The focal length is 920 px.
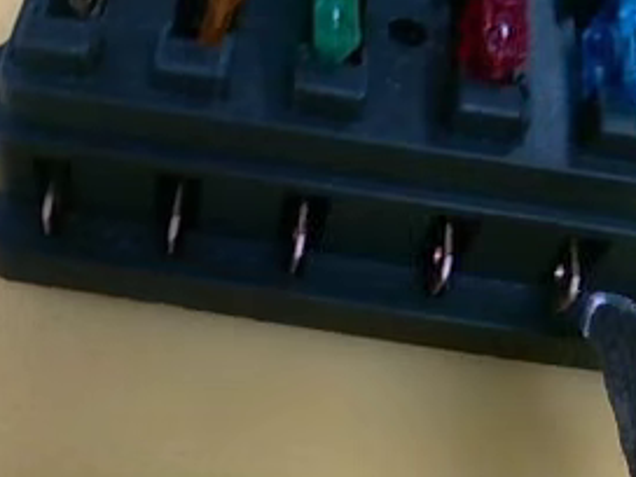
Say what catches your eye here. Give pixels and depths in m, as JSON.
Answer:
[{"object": "fuses", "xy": [506, 5], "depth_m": 0.112}, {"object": "fuse box", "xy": [372, 185], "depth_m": 0.111}]

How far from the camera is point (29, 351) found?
11.5cm

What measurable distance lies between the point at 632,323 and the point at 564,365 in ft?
0.086

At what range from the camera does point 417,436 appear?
11.8 cm

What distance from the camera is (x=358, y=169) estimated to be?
0.363 ft

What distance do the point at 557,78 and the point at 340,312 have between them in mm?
39

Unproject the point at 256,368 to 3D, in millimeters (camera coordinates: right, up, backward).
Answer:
(-8, -17, -119)

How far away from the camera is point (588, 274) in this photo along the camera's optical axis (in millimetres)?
120

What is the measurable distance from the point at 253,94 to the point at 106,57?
0.058ft

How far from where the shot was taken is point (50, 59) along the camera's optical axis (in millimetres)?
102

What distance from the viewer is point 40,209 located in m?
0.113

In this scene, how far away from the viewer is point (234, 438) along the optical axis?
114 millimetres

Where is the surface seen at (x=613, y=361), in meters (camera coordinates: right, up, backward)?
(0.031, -0.013, -0.105)

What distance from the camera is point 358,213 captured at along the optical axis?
0.114m

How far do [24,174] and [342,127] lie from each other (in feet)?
0.127
